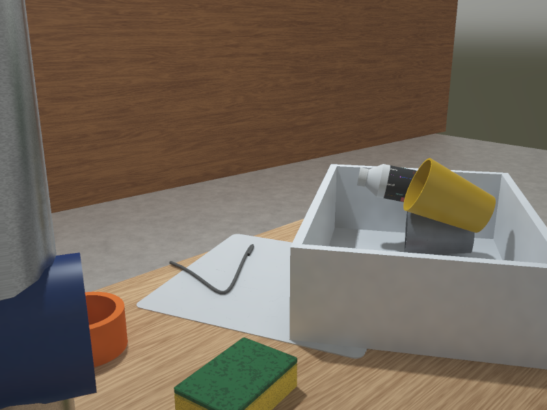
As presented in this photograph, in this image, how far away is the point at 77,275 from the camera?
1.229ft

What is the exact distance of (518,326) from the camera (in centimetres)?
60.3

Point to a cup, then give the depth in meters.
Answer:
(448, 198), 0.787 meters

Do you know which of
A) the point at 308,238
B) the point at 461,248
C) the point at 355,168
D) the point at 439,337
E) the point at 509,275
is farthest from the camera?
the point at 355,168

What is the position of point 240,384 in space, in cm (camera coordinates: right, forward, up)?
(-3.2, 53.1, -17.1)

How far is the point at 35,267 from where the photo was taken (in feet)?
1.198

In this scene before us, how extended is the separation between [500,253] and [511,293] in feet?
1.090

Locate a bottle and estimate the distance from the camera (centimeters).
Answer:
(387,181), 87.7 centimeters

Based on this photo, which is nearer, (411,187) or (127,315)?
(127,315)

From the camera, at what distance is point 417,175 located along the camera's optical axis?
860 mm

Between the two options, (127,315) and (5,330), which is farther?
(127,315)

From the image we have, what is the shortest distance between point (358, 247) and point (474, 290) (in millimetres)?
345

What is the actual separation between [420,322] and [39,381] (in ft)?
1.360

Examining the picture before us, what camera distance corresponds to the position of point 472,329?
615mm

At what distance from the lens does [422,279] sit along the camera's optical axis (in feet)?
2.000

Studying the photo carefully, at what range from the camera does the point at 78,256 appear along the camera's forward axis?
1.295ft

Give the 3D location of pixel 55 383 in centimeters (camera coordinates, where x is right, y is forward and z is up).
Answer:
(-14.2, 36.1, -11.6)

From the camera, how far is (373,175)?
0.888 m

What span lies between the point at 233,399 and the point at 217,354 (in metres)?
0.135
